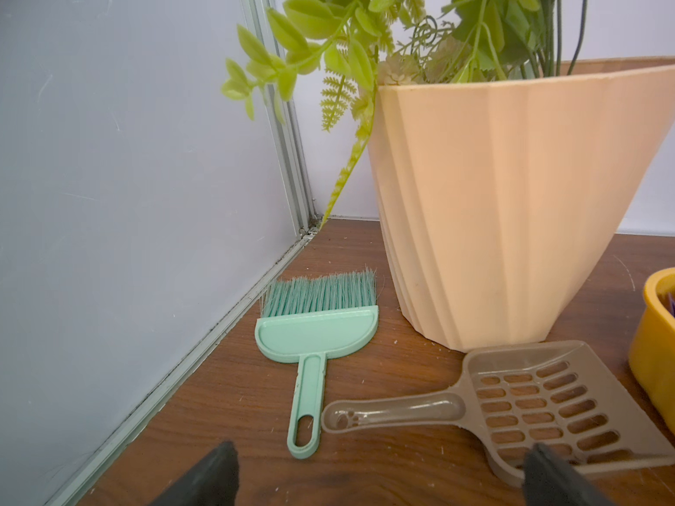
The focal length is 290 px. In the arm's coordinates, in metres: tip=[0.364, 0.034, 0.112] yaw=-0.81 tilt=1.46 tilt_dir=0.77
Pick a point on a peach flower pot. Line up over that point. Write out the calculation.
Peach flower pot: at (509, 167)
Where the gripper would land: below the picture
Error right in the picture ≈ 0.071 m
Error up in the picture ≈ 0.102 m
Picture right, in the arm's axes = (cos(yaw), sin(yaw)) = (cos(-0.81), sin(-0.81)) = (0.689, -0.724)
Picture up, in the arm's axes = (-sin(yaw), cos(yaw)) = (0.724, 0.689)
Move = error right · picture right + error up · picture up = 0.071 · (0.689, -0.724) + 0.102 · (0.724, 0.689) = (0.123, 0.019) m
Goal = tip + move = (0.364, 0.034) + (0.123, 0.019) = (0.487, 0.053) m
Length of the move = √(0.123² + 0.019²) = 0.124 m
Lined up before the move (within 0.02 m)? 0.124 ≥ 0.02, so no
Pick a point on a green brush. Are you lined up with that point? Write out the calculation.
Green brush: at (318, 322)
Where the gripper would land: below the picture
Error right in the picture ≈ -0.065 m
Error up in the picture ≈ 0.167 m
Picture right, in the arm's axes = (cos(yaw), sin(yaw)) = (cos(-0.81), sin(-0.81)) = (0.689, -0.724)
Picture up, in the arm's axes = (-sin(yaw), cos(yaw)) = (0.724, 0.689)
Move = error right · picture right + error up · picture up = -0.065 · (0.689, -0.724) + 0.167 · (0.724, 0.689) = (0.076, 0.162) m
Goal = tip + move = (0.364, 0.034) + (0.076, 0.162) = (0.440, 0.196) m
Length of the move = √(0.076² + 0.162²) = 0.179 m
Lined up (within 0.02 m)? 0.179 ≥ 0.02, so no
